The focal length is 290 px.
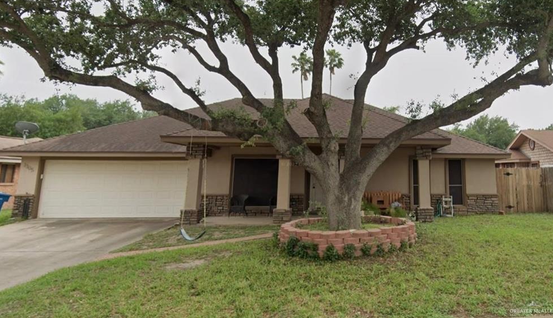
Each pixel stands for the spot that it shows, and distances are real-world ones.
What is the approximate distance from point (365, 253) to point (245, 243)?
8.43 ft

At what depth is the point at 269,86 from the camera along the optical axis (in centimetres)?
698

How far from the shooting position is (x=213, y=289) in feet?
12.2

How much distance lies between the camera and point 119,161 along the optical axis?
11.4 metres

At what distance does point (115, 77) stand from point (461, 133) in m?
40.6

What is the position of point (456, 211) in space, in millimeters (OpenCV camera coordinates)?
(6447, 1878, 10562)

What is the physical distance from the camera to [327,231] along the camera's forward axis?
16.3 feet

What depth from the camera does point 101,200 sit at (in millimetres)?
11190

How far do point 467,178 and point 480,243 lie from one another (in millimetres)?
5951

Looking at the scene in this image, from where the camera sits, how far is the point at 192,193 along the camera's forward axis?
9.24 metres

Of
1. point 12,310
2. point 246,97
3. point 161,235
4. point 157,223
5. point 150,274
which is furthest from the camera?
point 157,223

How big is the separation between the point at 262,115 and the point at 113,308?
361cm

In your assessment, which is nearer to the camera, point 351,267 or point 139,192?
point 351,267

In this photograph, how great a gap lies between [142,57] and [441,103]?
6.17 metres

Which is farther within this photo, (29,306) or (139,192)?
(139,192)

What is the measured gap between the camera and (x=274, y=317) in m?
3.09

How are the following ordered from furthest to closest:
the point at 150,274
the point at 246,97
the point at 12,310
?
the point at 246,97 > the point at 150,274 > the point at 12,310

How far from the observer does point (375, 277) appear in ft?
13.1

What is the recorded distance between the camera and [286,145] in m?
5.43

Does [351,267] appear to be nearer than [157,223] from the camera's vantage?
Yes

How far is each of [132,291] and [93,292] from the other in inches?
21.4

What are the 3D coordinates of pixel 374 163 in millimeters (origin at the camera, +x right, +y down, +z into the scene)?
(1841, 79, 5489)

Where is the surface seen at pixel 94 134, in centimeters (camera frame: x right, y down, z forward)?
(-793, -108, 1252)
